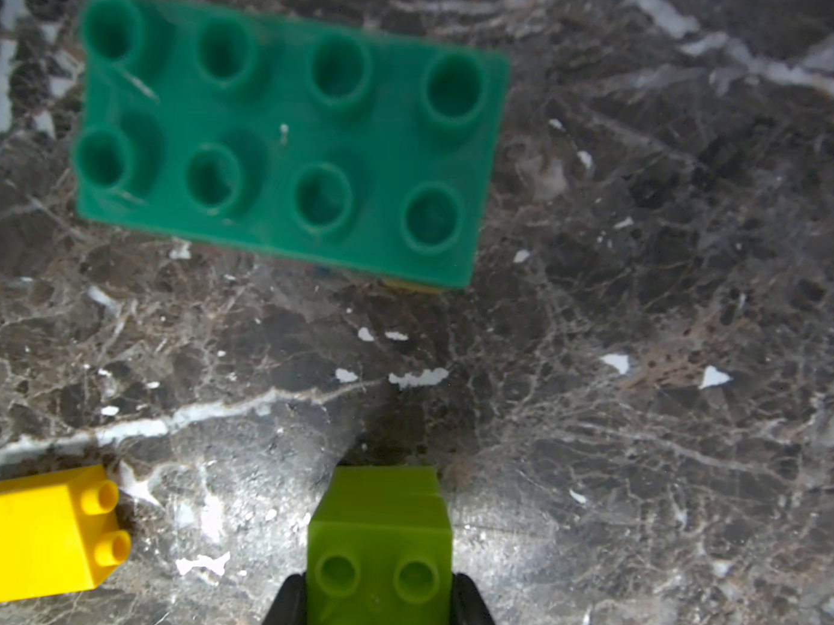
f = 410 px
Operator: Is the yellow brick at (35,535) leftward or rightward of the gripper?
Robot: Left
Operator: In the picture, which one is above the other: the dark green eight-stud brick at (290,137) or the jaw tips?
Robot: The dark green eight-stud brick at (290,137)
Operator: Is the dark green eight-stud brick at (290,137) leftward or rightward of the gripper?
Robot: Left
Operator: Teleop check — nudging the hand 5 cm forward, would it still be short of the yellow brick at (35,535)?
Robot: No
